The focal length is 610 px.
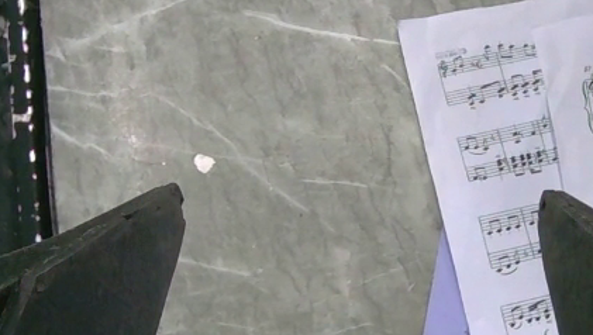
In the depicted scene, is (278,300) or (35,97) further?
(35,97)

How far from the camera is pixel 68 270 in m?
0.104

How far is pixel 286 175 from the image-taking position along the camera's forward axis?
0.304 metres

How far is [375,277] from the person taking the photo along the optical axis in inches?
11.48

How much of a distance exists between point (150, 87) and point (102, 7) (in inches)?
2.04

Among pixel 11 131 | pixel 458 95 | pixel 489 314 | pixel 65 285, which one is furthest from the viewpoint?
pixel 11 131

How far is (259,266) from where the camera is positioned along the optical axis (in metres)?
0.298

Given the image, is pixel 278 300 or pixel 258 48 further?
pixel 258 48

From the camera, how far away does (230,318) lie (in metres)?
0.296

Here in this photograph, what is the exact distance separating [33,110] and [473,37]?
225mm

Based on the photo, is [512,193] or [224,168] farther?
[224,168]

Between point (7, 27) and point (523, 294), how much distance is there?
29.0 centimetres

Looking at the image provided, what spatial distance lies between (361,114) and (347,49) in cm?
3.5

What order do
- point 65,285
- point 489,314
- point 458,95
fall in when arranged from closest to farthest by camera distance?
point 65,285
point 489,314
point 458,95

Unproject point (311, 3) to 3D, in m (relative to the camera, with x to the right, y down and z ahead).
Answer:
(0.009, -0.086, 0.317)

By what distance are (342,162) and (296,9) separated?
0.085m

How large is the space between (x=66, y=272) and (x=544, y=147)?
245 millimetres

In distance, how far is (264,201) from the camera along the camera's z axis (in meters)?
0.303

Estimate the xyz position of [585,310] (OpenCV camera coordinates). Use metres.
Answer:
(0.055, 0.027, 0.111)

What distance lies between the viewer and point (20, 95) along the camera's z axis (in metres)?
0.324

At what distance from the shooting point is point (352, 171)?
0.301 meters

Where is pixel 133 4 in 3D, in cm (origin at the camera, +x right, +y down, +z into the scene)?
(-8.4, -8.5, 32.7)

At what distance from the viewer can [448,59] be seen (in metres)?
0.304
